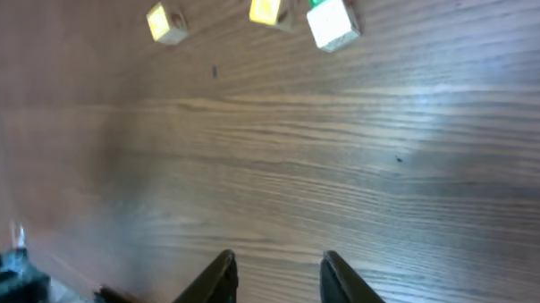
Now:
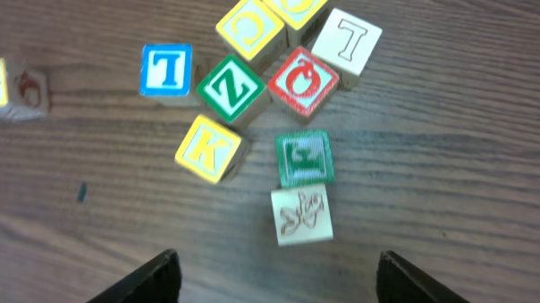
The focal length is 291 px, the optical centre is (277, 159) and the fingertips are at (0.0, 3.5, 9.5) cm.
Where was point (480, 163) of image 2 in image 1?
out of view
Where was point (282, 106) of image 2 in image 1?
out of view
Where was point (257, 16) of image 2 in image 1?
out of view
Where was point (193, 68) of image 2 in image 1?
out of view
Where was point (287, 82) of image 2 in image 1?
out of view
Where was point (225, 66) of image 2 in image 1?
out of view
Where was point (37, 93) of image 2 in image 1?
[180, 21]
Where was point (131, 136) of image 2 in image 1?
[231, 27]
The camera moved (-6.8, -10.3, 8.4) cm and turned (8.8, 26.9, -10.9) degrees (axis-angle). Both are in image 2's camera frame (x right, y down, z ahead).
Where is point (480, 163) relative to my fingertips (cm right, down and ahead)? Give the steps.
In image 1: out of view, so can't triangulate
Estimated depth ~ 17.7 cm
Right of the camera ~ 12.5 cm
Down from the camera ~ 0.2 cm
From the fingertips = (right, down, depth) - fingertips = (12.5, 0.2, 17.7) - (0.0, 3.5, 9.5) = (12.5, -3.3, 8.2) cm
Would the fingertips close on that exact spot? no
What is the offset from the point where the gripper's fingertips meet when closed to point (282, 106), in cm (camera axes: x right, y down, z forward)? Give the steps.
In image 1: out of view, so can't triangulate
Estimated depth ~ 18.0 cm
Right of the camera = (x - centre x) * depth / focal length = (282 - 277) * 18.0 / 291 = 0.3 cm
Down from the camera = (y - centre y) * depth / focal length = (106 - 159) * 18.0 / 291 = -3.3 cm
From the fingertips = (right, down, depth) - fingertips = (0.3, -3.3, 18.0) - (0.0, 3.5, 9.5) = (0.3, -6.8, 8.5) cm
Would the fingertips close on that exact spot? no
